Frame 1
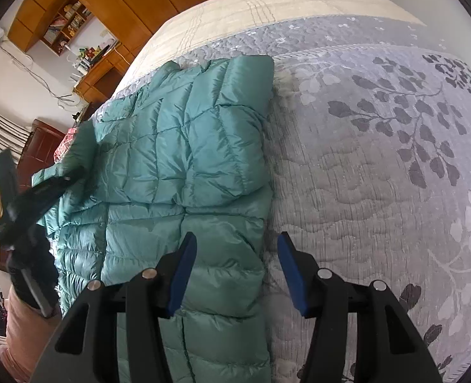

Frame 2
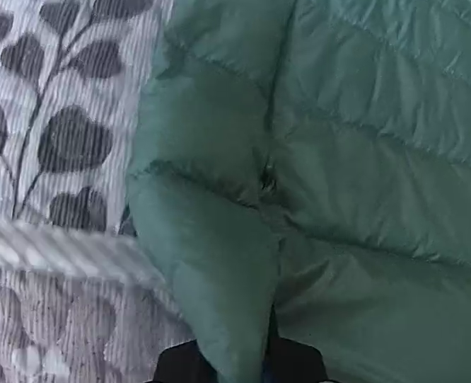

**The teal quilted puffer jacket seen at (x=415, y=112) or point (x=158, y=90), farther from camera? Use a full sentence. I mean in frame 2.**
Of the teal quilted puffer jacket seen at (x=415, y=112) and point (x=158, y=90), the more remote from the camera is the teal quilted puffer jacket seen at (x=415, y=112).

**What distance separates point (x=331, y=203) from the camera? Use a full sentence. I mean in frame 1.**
Seen from the camera, point (x=331, y=203) lies at a depth of 0.151 metres.

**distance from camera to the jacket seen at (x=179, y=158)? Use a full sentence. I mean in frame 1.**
The image puts the jacket seen at (x=179, y=158) at a depth of 0.195 metres.

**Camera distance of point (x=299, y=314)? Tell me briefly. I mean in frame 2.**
The range from the camera to point (x=299, y=314) is 0.130 metres.

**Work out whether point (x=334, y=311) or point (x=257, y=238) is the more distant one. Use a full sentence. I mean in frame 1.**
Seen from the camera, of point (x=334, y=311) and point (x=257, y=238) the further one is point (x=257, y=238).

